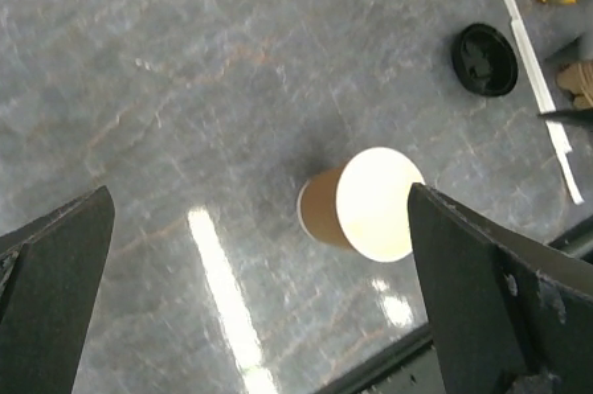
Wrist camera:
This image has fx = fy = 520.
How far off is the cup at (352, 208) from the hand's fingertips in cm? 25.8
